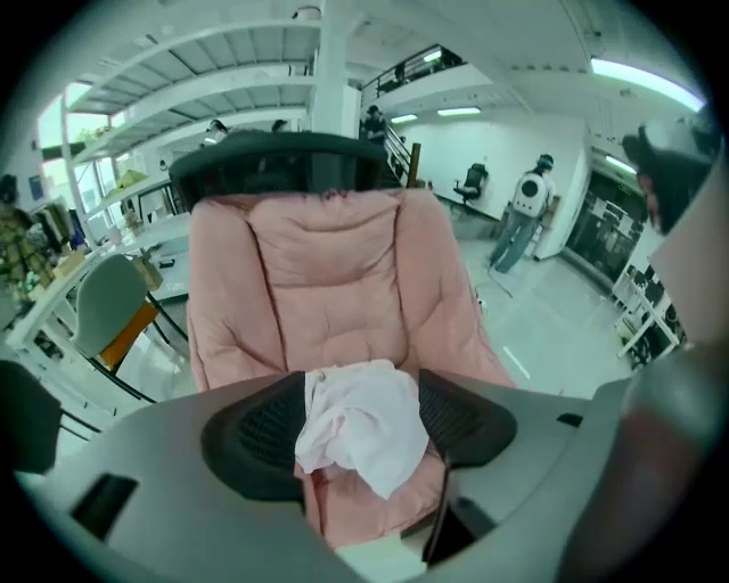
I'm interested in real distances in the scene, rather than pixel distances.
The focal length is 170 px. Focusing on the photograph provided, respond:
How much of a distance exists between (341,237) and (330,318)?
8.04 inches

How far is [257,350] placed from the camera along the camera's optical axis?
35.0 centimetres

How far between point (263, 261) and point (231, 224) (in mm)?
112

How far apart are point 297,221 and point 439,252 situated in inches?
13.84

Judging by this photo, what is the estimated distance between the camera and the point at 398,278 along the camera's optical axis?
476mm

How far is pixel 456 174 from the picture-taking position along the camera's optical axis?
12.108ft

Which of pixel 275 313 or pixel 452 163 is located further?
pixel 452 163

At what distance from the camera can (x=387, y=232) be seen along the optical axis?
1.424 feet

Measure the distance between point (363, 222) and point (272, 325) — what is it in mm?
335

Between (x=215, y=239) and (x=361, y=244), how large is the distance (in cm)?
33.4

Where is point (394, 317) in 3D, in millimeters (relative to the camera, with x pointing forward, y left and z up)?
(477, -89, -78)

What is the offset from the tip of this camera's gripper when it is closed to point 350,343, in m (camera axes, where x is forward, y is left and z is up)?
(0.339, 0.043, -0.091)

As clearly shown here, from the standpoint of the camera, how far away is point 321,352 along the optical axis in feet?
1.398

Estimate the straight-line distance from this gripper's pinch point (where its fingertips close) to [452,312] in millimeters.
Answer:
346

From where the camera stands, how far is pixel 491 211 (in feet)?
10.915

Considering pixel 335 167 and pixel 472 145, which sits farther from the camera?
pixel 472 145

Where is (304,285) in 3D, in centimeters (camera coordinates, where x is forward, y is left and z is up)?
(41.6, 14.6, 1.1)

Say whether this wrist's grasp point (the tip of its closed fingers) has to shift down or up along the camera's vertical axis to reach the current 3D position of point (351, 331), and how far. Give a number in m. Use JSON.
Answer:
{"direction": "down", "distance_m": 0.062}

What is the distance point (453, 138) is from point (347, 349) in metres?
5.545

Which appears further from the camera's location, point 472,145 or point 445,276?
point 472,145

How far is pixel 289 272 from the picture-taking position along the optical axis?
395 millimetres

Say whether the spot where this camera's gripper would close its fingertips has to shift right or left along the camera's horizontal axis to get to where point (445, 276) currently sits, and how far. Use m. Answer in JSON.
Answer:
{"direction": "right", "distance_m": 0.198}

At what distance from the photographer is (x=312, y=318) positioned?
1.391 feet

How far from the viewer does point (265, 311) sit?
14.89 inches

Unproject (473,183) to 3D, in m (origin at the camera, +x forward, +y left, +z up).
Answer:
(3.331, -2.632, 2.534)
